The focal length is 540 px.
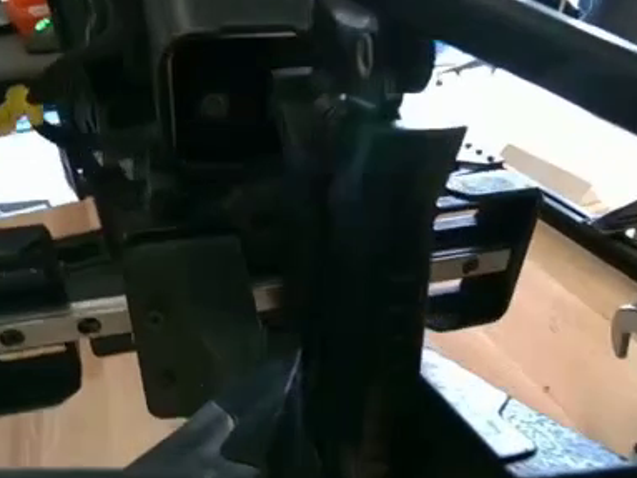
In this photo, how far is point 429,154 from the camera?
2.81 inches

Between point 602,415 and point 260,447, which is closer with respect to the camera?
point 260,447

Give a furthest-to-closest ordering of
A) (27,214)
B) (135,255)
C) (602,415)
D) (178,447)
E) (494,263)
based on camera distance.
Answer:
1. (27,214)
2. (602,415)
3. (494,263)
4. (135,255)
5. (178,447)

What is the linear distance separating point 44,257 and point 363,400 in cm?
9.8

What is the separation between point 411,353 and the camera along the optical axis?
0.080 metres

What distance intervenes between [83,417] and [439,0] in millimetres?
353

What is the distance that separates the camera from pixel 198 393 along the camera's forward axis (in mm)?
145

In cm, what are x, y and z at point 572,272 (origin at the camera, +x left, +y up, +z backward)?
(-20.8, -2.8, -45.0)

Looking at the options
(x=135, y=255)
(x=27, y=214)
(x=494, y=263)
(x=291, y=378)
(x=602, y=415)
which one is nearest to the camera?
(x=291, y=378)

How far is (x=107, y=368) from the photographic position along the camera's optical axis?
1.239ft

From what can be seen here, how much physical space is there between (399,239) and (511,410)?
0.027 meters

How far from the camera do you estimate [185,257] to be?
13.3 centimetres

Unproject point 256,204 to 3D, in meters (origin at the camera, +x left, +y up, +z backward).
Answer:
(0.017, 0.010, -0.152)

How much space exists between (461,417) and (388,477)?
25 mm

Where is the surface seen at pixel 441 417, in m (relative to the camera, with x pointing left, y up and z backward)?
(-0.017, -0.024, -0.074)

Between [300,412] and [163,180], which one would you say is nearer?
[300,412]

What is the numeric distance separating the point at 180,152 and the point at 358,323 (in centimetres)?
8.5

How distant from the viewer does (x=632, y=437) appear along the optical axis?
313 mm

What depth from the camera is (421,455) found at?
0.081 m

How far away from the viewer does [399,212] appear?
7.3 centimetres

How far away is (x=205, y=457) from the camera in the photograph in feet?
0.192

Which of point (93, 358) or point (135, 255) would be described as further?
point (93, 358)

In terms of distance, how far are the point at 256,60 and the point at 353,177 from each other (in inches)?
2.88
